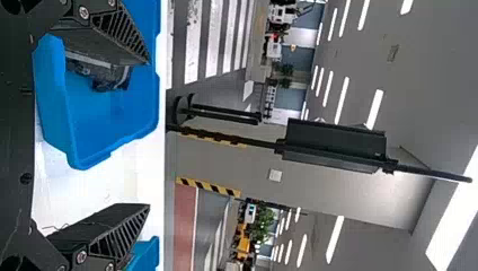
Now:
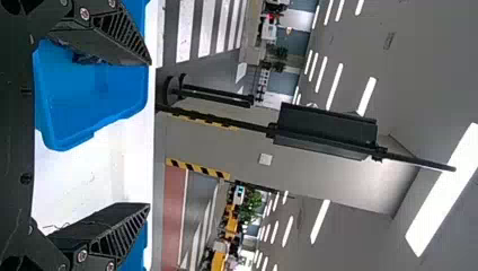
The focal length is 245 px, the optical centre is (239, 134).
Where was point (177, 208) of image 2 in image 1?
[188, 227]
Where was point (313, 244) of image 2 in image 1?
[330, 263]
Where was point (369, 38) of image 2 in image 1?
[373, 52]
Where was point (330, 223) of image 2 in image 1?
[346, 240]
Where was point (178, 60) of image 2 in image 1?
[186, 81]
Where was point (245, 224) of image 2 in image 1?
[257, 243]
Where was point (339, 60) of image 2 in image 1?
[345, 74]
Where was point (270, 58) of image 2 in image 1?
[276, 75]
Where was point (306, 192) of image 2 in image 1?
[318, 208]
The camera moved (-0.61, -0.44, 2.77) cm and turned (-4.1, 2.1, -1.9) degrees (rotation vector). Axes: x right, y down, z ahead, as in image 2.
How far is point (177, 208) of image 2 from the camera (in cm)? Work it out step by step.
Match in image 1: (188, 227)
Lens distortion: small
Corrected for the turn = (188, 227) rotated by (4.1, -2.1, 1.9) degrees = (177, 206)
Disparity in y = 206 - 208 = -2 px, too small to triangulate
Depth ≈ 387.8 cm
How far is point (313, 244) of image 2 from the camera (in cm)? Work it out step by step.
Match in image 1: (330, 263)
Lens distortion: small
Corrected for the turn = (330, 263) rotated by (4.1, -2.1, 1.9) degrees = (313, 243)
Disparity in y = 243 - 244 = -1 px, too small to triangulate
Depth ≈ 507.7 cm
